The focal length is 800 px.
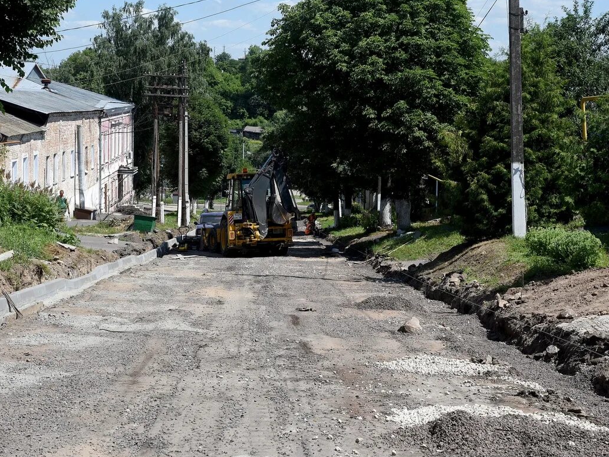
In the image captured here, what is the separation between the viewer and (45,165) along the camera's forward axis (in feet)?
115

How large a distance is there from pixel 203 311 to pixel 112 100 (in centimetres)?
4307

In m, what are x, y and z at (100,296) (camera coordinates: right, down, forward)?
(-3.84, 1.28, 14.92)

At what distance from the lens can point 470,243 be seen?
20.5m

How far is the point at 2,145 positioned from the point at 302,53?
37.4ft

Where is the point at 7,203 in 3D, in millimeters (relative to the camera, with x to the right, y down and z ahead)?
(-6843, -570, 18185)

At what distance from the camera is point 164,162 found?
60609mm

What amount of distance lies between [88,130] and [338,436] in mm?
40772

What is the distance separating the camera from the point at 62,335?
34.8 ft

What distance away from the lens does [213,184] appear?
202ft

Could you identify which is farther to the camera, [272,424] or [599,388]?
[599,388]

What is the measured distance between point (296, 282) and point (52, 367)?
423 inches

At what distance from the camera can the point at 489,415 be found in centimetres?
686

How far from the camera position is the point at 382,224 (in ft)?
114

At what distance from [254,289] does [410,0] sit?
15523mm

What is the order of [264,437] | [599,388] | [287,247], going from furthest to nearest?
[287,247]
[599,388]
[264,437]

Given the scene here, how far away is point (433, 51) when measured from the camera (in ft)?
91.1

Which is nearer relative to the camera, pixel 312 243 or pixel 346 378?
pixel 346 378

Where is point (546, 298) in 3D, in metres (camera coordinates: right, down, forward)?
(3.83, 1.11, 12.66)

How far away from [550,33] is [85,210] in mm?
23867

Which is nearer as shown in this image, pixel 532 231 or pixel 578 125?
pixel 532 231

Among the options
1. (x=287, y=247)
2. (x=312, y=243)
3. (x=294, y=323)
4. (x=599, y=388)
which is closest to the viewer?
(x=599, y=388)

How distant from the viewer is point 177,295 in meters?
15.8
